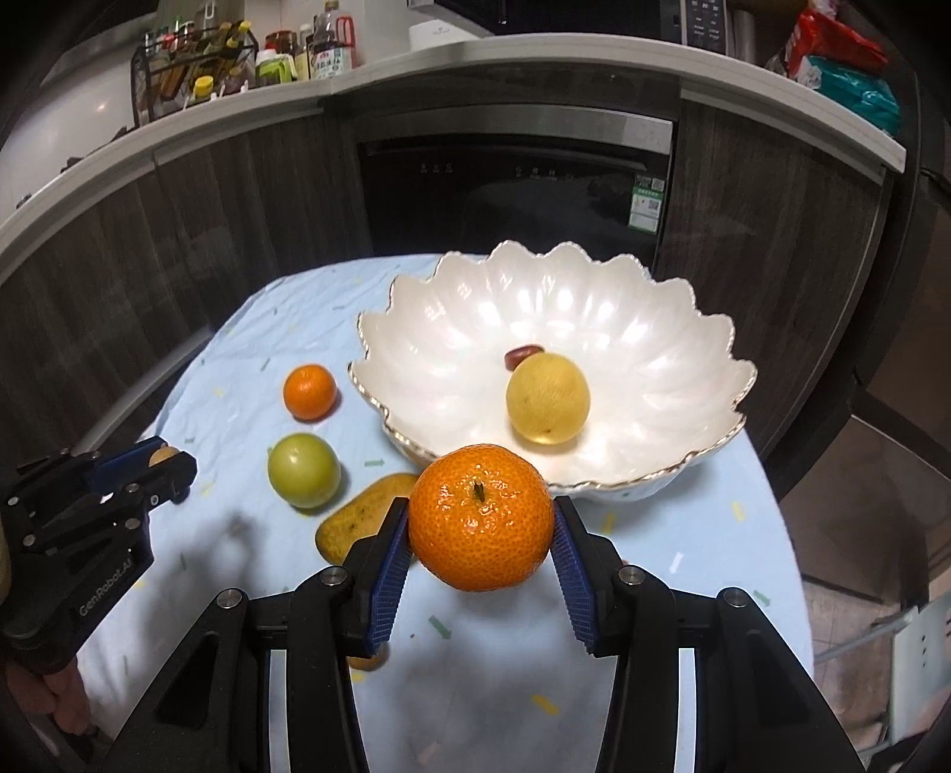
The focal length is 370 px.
Query: What's the range from the camera to the yellow fruit located at (546,395) (cm)? Format: JSON
Result: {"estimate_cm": 20.8}
Query: How broad is the yellow fruit located at (546,395) (cm)? Format: JSON
Result: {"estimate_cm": 5.1}
Query: Give me the direct distance from the dimpled orange mandarin located at (480,505) to the built-in oven located at (470,178). Report lengths in cm. Format: JSON
Result: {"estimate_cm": 60.2}
Query: Does the dimpled orange mandarin located at (480,505) have a width larger than 1.8 centimeters? Format: JSON
Result: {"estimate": true}
Query: What's nearer the camera in this picture, the built-in oven located at (470,178) or the dimpled orange mandarin located at (480,505)? Format: JSON
Result: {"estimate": "dimpled orange mandarin"}
